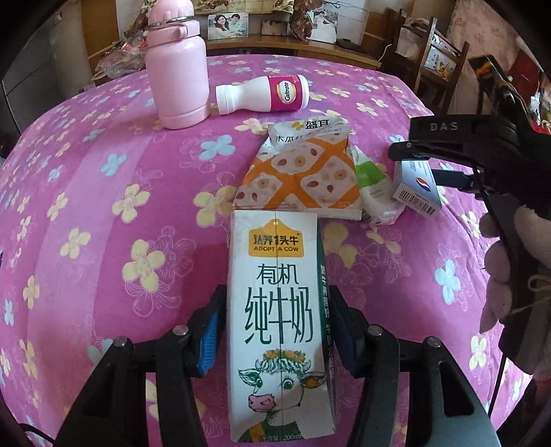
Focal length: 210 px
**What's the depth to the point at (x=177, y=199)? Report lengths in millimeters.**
around 160 mm

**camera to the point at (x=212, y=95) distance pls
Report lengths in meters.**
around 0.238 m

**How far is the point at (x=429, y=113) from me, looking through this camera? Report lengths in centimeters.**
around 35.3 cm

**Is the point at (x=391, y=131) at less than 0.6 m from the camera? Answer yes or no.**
yes

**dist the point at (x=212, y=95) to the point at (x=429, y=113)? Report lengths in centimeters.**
around 49.8 cm

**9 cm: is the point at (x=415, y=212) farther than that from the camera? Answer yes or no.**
yes

